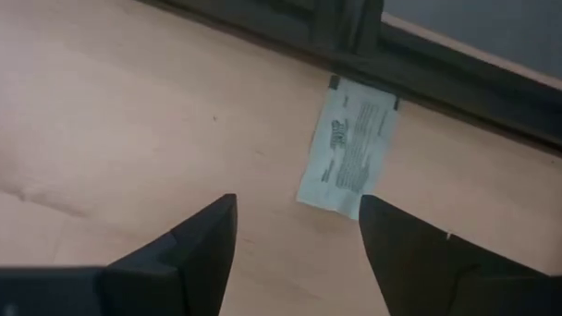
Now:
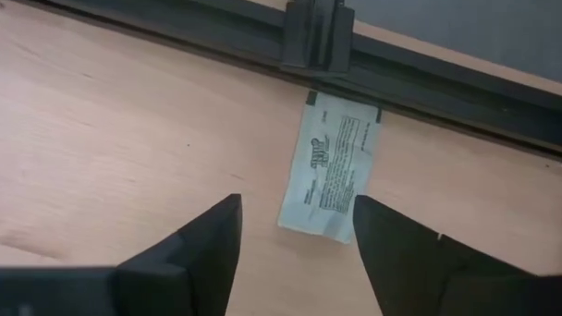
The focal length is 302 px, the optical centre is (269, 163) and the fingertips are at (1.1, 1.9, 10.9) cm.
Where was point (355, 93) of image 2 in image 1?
[376, 80]
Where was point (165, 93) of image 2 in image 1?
[196, 69]
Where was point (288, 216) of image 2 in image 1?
[306, 192]
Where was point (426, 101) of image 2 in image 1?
[444, 91]
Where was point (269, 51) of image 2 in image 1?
[298, 32]
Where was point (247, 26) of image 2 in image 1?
[280, 8]
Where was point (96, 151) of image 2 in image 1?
[126, 119]
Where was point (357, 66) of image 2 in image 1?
[382, 53]
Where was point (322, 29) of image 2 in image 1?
[353, 15]
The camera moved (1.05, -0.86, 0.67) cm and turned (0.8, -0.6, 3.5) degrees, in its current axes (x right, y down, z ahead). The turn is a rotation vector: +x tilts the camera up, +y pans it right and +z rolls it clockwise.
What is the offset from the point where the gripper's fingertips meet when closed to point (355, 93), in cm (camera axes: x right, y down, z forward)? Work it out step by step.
Match in image 1: (376, 80)
Lens distortion: small
With the camera's turn undone = (376, 80) rotated by (-0.8, 0.6, -3.5) degrees = (374, 78)
Shift in x = 374 - 355 = 19 px
Pixels from centre = 374 - 269 = 105 px
Depth = (focal length × move right - pixels from centre × move ahead) / shift = (302 × 1.05 - 105 × 0.67) / 19 = (317.1 - 70.35) / 19 = 246.75 / 19 = 13.0 cm
Right of the camera = (x - centre x) × depth / focal length = (355 - 269) × 13.0 / 302 = 3.7 cm
Down from the camera = (y - centre y) × depth / focal length = (93 - 163) × 13.0 / 302 = -3.0 cm
From the fingertips = (right, down, depth) - fingertips = (3.7, -3.0, 13.0) - (1.1, 1.9, 10.9) = (2.6, -4.9, 2.1) cm
Between the fingers? no
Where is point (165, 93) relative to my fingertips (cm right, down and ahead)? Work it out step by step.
Match in image 1: (196, 69)
Lens distortion: small
With the camera's turn undone = (196, 69) rotated by (-0.8, 0.6, -3.5) degrees = (194, 78)
Shift in x = 194 - 165 = 29 px
Pixels from centre = 194 - 269 = -75 px
Depth = (focal length × move right - pixels from centre × move ahead) / shift = (302 × 1.05 - (-75) × 0.67) / 29 = (317.1 - (-50.25)) / 29 = 367.35 / 29 = 12.7 cm
Right of the camera = (x - centre x) × depth / focal length = (165 - 269) × 12.7 / 302 = -4.4 cm
Down from the camera = (y - centre y) × depth / focal length = (93 - 163) × 12.7 / 302 = -2.9 cm
From the fingertips = (right, down, depth) - fingertips = (-4.4, -2.9, 12.7) - (1.1, 1.9, 10.9) = (-5.5, -4.8, 1.8) cm
Between the fingers? no
